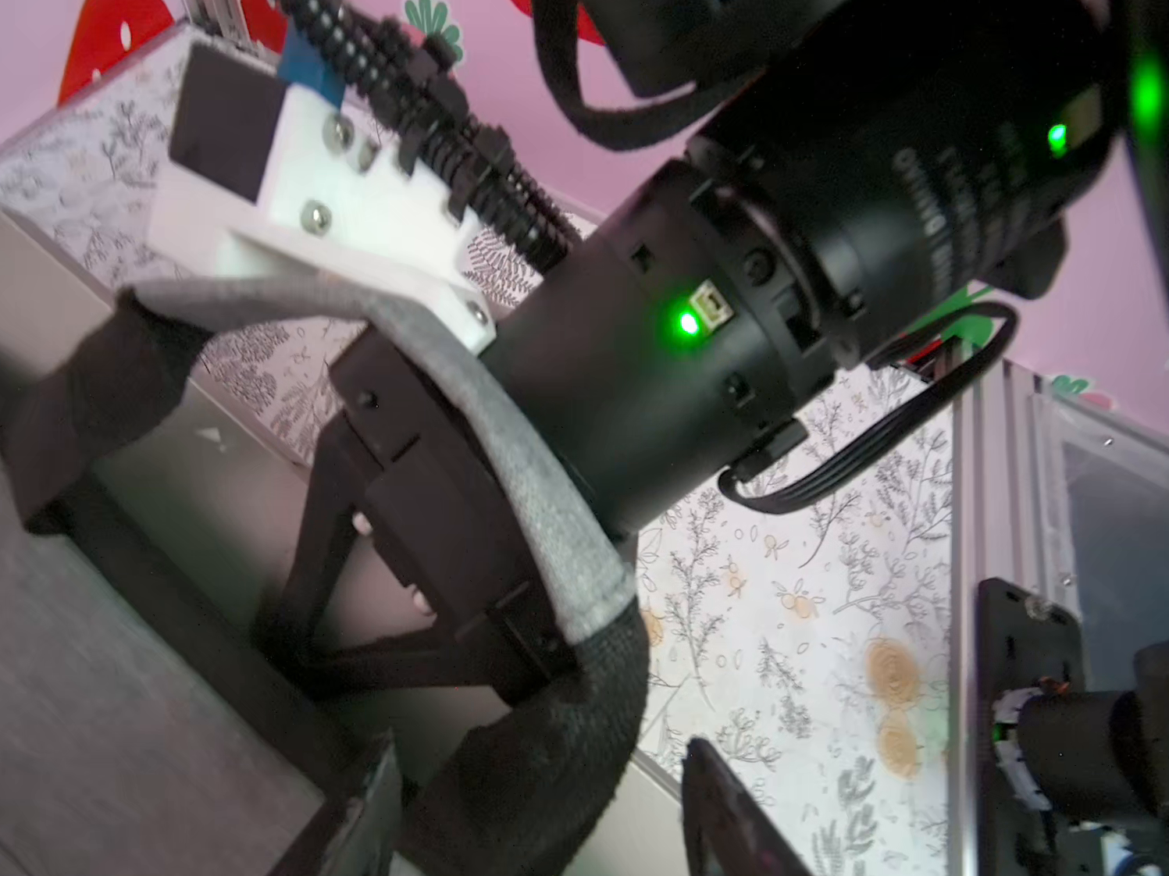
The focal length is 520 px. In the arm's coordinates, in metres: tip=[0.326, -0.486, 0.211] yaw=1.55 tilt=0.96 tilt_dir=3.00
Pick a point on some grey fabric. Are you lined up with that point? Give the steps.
Grey fabric: at (588, 578)
Going straight down, the gripper lands at: (486, 744)
Error right in the picture ≈ 0.002 m
Error up in the picture ≈ 0.023 m
Picture right, in the arm's axes = (cos(yaw), sin(yaw)) = (cos(1.55), sin(1.55)) = (0.021, 1.000)
Picture up, in the arm's axes = (-sin(yaw), cos(yaw)) = (-1.000, 0.021)
Move = error right · picture right + error up · picture up = 0.002 · (0.021, 1.000) + 0.023 · (-1.000, 0.021) = (-0.023, 0.002) m
Goal = tip + move = (0.326, -0.486) + (-0.023, 0.002) = (0.303, -0.484) m
Length of the move = √((-0.023)² + 0.002²) = 0.023 m
Lined up (within 0.02 m)? 0.023 ≥ 0.02, so no
